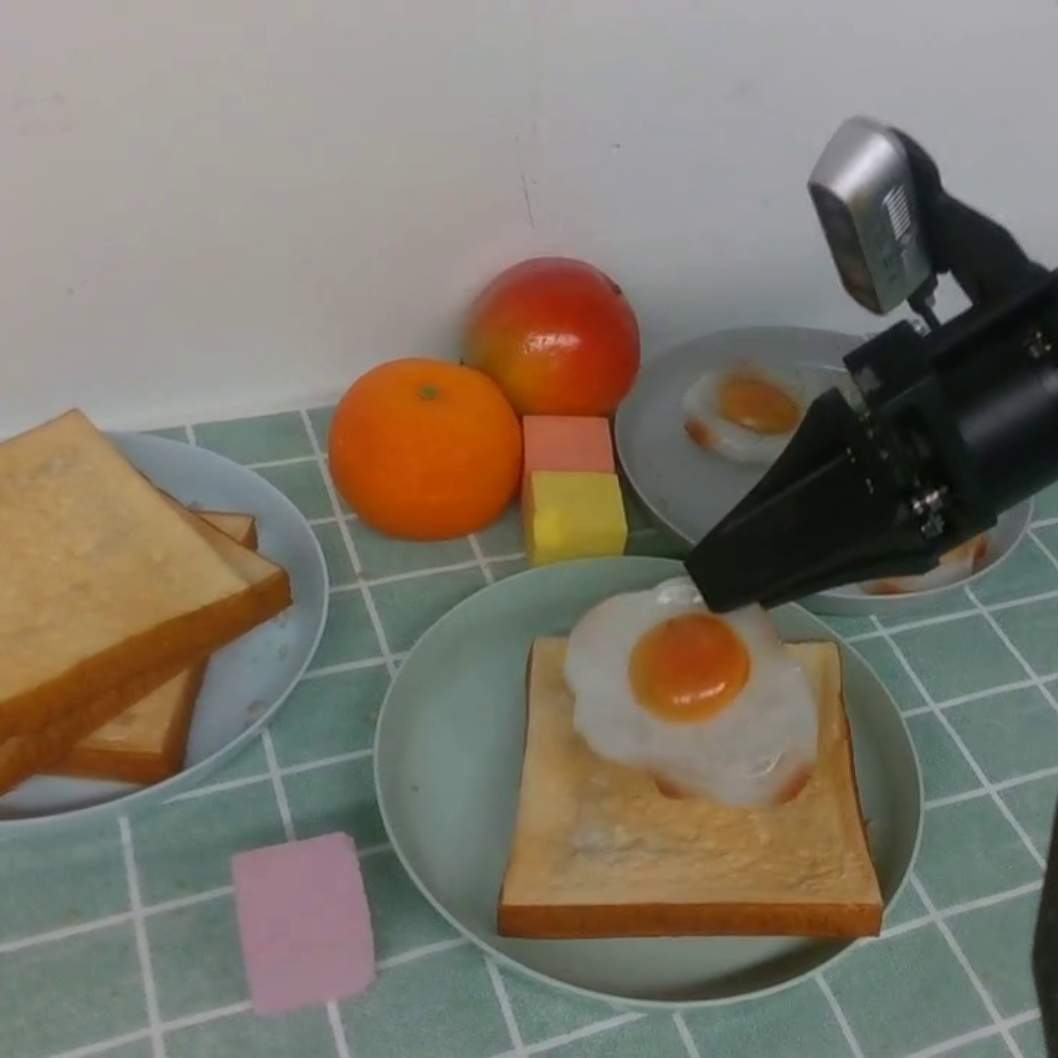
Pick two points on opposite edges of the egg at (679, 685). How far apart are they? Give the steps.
Real span ≈ 8.8 cm
Edges: (567, 644), (818, 736)
Span in the image = √((818 - 567)² + (736 - 644)²) = 267 px
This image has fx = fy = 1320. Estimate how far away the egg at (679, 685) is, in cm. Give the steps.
Depth = focal length · real span / span in the image = 1320 · 8.8 / 267 = 43.5 cm
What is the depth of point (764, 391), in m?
0.64
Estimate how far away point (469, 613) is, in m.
0.50
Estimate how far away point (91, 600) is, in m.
0.43
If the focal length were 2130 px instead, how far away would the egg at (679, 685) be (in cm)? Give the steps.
Depth = focal length · real span / span in the image = 2130 · 8.8 / 267 = 70.2 cm
